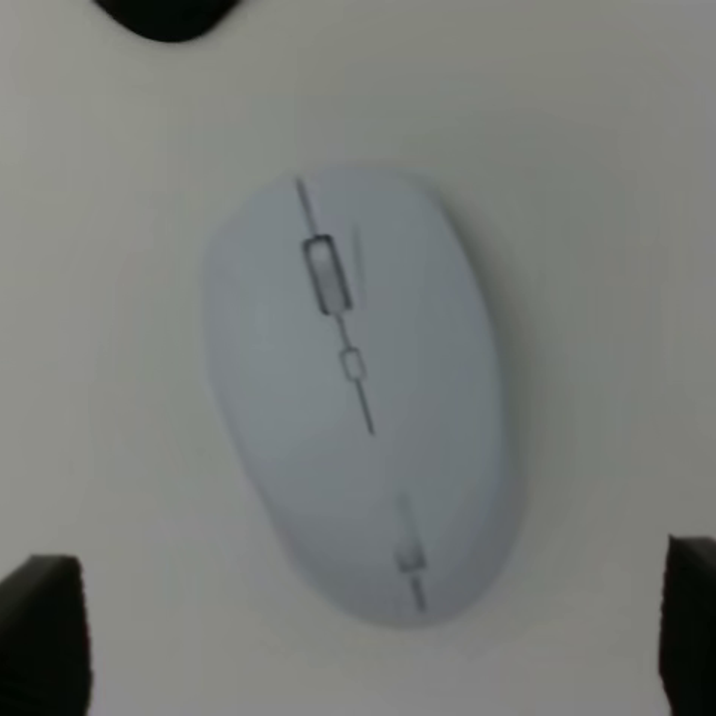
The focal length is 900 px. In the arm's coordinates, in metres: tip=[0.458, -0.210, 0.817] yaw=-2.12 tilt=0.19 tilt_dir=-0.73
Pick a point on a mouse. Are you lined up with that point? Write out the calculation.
Mouse: pixel (354, 394)
Spot straight below the gripper: (352, 444)
Error right in the picture ≈ 0.000 m
Error up in the picture ≈ 0.009 m
Picture right, in the arm's axes = (cos(yaw), sin(yaw)) = (cos(-2.12), sin(-2.12)) = (-0.522, -0.853)
Picture up, in the arm's axes = (-sin(yaw), cos(yaw)) = (0.853, -0.522)
Move = error right × picture right + error up × picture up = 0.000 × (-0.522, -0.853) + 0.009 × (0.853, -0.522) = (0.008, -0.005) m
Target = tip + move = (0.458, -0.210) + (0.008, -0.005) = (0.466, -0.215) m
Distance to move = √(0.008² + (-0.005)²) = 0.009 m
Lined up (within 0.02 m)? 0.009 < 0.02, so yes
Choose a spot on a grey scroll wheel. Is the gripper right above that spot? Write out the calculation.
Grey scroll wheel: pixel (322, 278)
Spot straight below the gripper: (352, 444)
Error right in the picture ≈ -0.006 m
Error up in the picture ≈ 0.034 m
Picture right, in the arm's axes = (cos(yaw), sin(yaw)) = (cos(-2.12), sin(-2.12)) = (-0.522, -0.853)
Picture up, in the arm's axes = (-sin(yaw), cos(yaw)) = (0.853, -0.522)
Move = error right × picture right + error up × picture up = -0.006 × (-0.522, -0.853) + 0.034 × (0.853, -0.522) = (0.032, -0.013) m
Target = tip + move = (0.458, -0.210) + (0.032, -0.013) = (0.490, -0.223) m
Distance to move = √(0.032² + (-0.013)²) = 0.035 m
Lined up (within 0.02 m)? 0.035 ≥ 0.02, so no
